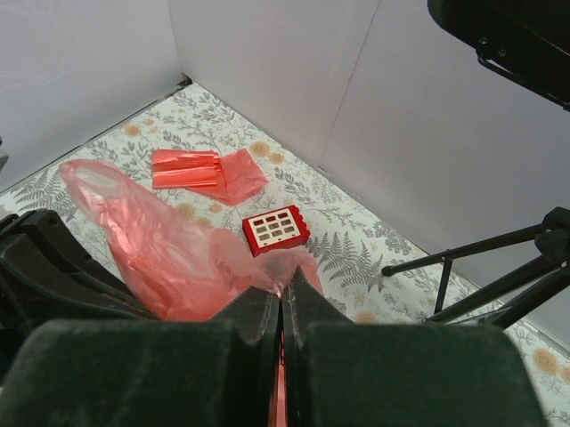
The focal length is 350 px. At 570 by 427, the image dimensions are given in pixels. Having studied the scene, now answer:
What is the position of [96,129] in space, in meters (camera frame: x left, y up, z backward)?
(0.394, 0.184, -0.725)

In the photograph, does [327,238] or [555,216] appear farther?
[327,238]

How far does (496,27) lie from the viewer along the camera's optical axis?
211 millimetres

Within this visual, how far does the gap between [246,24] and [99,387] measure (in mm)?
654

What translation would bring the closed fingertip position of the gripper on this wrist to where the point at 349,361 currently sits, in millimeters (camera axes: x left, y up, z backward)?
(-7, 6, 118)

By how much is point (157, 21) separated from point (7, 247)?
2.101ft

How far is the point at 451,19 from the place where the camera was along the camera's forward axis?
0.731ft

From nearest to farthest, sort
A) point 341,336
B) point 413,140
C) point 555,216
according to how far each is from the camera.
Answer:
1. point 341,336
2. point 555,216
3. point 413,140

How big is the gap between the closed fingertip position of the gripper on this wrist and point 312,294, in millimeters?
50

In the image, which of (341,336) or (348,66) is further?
(348,66)

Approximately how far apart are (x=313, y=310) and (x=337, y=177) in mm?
608

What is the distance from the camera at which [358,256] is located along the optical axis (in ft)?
1.996

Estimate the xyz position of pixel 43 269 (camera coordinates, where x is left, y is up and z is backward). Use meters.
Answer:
(0.146, -0.031, -0.209)

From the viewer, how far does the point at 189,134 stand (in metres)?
0.708

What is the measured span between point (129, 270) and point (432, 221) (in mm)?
511

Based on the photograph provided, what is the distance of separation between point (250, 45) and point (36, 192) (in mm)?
456

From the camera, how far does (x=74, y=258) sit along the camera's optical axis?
0.233 m

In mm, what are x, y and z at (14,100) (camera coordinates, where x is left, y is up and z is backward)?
(445, 193, -569)

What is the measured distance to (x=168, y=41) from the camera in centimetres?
73.3

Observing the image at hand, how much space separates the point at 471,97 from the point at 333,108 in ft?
0.711

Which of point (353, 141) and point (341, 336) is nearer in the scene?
point (341, 336)

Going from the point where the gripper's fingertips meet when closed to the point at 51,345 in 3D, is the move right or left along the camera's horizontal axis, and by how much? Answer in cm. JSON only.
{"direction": "left", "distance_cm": 2.1}

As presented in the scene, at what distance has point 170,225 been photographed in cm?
22.3

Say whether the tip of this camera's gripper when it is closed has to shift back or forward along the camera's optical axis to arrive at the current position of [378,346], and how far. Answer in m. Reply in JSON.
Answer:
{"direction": "back", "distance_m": 0.117}

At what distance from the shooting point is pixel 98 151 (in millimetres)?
665

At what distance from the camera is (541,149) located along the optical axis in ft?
1.345

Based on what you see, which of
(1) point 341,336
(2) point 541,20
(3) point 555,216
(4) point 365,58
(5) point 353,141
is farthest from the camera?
(5) point 353,141
